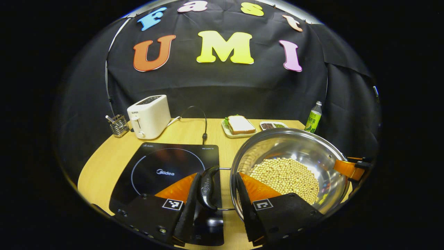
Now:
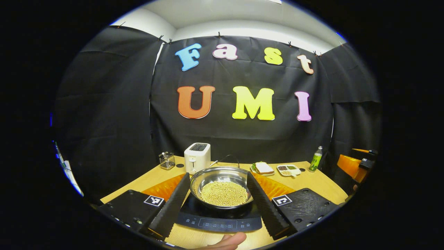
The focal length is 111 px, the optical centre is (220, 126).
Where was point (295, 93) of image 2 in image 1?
[280, 41]
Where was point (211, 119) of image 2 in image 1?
[172, 68]
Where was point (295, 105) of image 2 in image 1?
[280, 52]
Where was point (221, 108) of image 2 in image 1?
[183, 54]
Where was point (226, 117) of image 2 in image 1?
[190, 63]
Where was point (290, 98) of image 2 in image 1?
[274, 45]
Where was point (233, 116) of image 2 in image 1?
[198, 59]
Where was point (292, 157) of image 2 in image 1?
[279, 114]
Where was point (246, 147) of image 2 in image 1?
[218, 98]
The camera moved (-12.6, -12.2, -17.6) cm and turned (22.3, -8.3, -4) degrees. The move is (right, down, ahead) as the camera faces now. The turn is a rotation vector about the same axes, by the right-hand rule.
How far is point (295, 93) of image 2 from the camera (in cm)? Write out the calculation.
Same point in image 1: (280, 41)
Lens distortion: too large to triangulate
Depth by eye ≈ 81.5 cm
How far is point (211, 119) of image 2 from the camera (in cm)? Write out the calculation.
Same point in image 1: (172, 68)
Lens distortion: too large to triangulate
Depth by eye ≈ 90.3 cm
